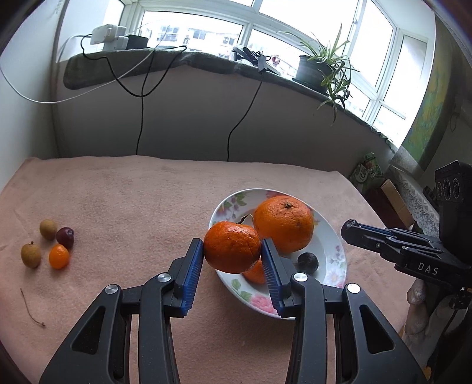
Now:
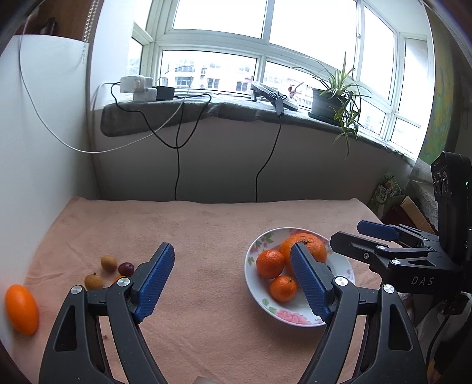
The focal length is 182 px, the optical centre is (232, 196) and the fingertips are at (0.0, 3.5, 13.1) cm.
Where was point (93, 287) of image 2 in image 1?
[29, 259]
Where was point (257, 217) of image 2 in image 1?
[228, 176]
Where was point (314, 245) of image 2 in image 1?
[299, 210]
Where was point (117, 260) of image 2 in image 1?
[58, 225]
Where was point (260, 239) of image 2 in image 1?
[229, 199]
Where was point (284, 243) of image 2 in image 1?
[261, 206]
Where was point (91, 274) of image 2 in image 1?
[28, 243]
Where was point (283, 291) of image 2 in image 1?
[258, 270]
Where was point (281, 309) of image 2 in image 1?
[258, 295]
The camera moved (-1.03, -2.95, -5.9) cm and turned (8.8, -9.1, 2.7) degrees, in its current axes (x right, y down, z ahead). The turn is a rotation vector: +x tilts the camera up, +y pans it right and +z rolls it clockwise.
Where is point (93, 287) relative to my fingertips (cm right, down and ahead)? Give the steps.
Match in image 1: (29, 259)
Lens distortion: too large to triangulate
Depth ≈ 16.5 cm
Right of the camera ≈ -18.4 cm
Down from the camera ≈ 12.0 cm
Offset = (right, down, depth) - fingertips = (-18.4, 12.0, 16.5) - (0.0, 3.5, 13.1) = (-18.4, 8.5, 3.4) cm
Between the fingers? no
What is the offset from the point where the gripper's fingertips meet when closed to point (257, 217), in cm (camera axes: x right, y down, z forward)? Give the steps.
Match in image 1: (228, 176)
Lens distortion: too large to triangulate
Depth ≈ 36.7 cm
Right of the camera ≈ 5.2 cm
Down from the camera ≈ 4.3 cm
Offset = (right, down, depth) - fingertips = (5.2, 4.3, 36.7) - (0.0, 3.5, 13.1) = (5.2, 0.8, 23.6) cm
Between the fingers? no
